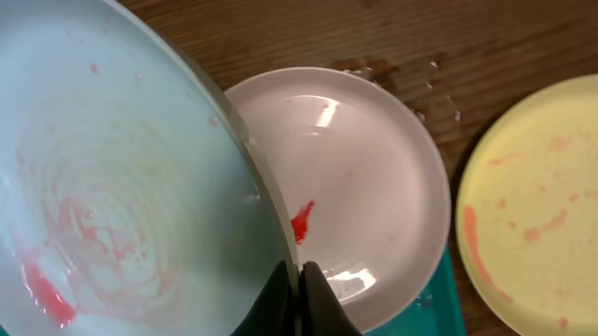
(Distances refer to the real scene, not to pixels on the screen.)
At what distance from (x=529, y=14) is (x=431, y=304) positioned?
0.223 metres

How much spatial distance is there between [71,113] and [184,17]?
174 millimetres

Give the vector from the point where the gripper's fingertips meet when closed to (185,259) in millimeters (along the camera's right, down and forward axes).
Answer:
(-38, -2, 10)

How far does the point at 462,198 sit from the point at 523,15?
142 millimetres

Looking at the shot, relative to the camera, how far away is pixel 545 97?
204 millimetres

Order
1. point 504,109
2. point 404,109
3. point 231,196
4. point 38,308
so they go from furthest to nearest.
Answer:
point 504,109 → point 404,109 → point 38,308 → point 231,196

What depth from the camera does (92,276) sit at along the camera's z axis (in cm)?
12.0

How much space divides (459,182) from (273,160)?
0.446 ft

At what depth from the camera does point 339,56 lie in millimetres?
229

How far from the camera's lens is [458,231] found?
7.97 inches

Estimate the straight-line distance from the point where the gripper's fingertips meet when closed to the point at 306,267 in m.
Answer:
0.010

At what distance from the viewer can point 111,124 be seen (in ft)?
0.315

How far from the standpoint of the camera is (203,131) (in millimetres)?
89

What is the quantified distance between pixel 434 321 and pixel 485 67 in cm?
18.9

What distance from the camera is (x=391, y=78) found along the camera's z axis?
8.87 inches

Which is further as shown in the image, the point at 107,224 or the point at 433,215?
the point at 433,215

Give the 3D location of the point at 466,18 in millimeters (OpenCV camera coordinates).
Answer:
(126, -110, 221)

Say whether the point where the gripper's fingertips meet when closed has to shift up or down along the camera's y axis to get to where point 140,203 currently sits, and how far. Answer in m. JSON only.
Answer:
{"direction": "up", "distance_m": 0.023}

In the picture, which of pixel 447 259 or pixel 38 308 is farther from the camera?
pixel 447 259

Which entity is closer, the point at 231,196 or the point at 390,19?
the point at 231,196

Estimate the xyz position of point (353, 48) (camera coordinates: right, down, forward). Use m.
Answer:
(0.043, -0.090, 0.228)

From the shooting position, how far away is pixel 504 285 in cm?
21.1

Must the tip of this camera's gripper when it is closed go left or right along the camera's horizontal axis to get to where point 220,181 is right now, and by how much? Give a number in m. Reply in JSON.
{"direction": "left", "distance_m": 0.023}

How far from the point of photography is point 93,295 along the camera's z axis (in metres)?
0.122

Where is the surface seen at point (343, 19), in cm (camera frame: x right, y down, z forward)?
(3.6, -11.2, 22.9)

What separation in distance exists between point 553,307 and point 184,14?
1.138ft

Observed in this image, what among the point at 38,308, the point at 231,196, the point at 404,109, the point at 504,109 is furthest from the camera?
the point at 504,109
